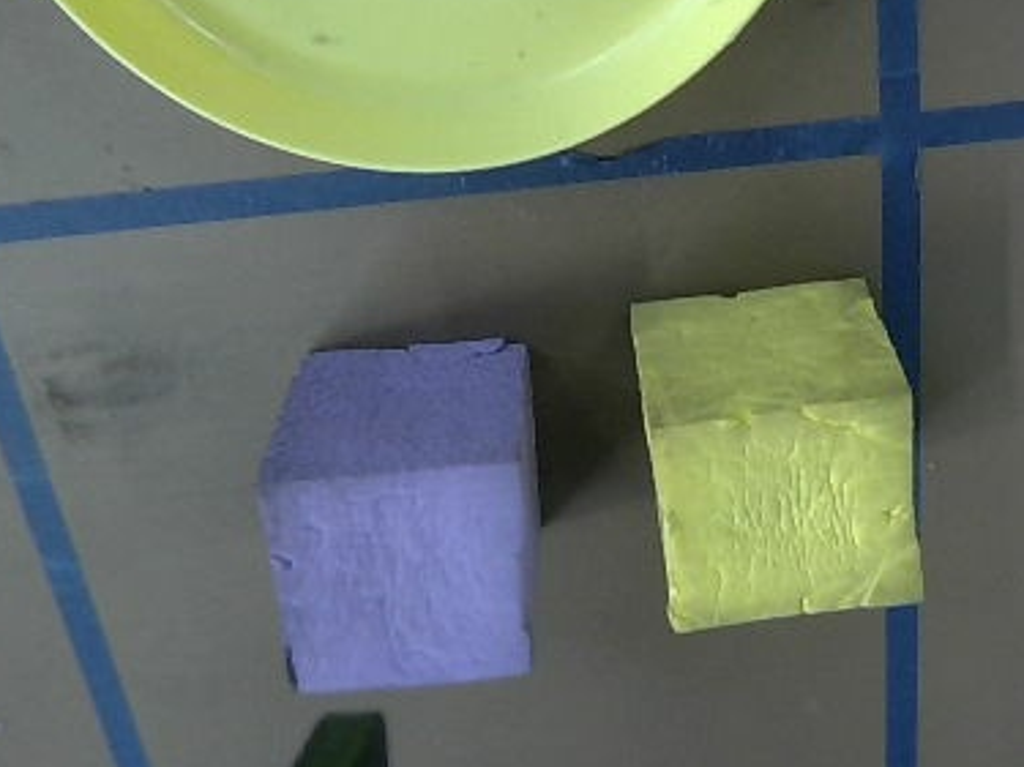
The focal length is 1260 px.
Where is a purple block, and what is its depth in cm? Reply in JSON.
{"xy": [400, 468], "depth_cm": 28.1}
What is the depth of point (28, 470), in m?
0.341
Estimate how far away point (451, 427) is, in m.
0.297
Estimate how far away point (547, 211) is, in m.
0.318
